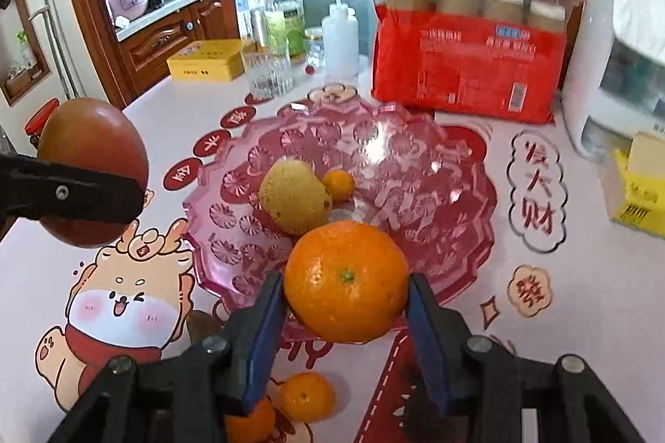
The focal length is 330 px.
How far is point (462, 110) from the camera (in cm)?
45.7
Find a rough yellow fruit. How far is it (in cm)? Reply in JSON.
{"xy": [292, 195], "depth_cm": 28.4}
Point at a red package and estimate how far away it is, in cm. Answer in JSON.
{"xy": [431, 59], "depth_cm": 41.1}
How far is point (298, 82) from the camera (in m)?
0.558
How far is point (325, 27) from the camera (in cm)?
50.3
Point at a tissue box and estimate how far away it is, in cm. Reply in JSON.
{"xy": [208, 59], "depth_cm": 56.5}
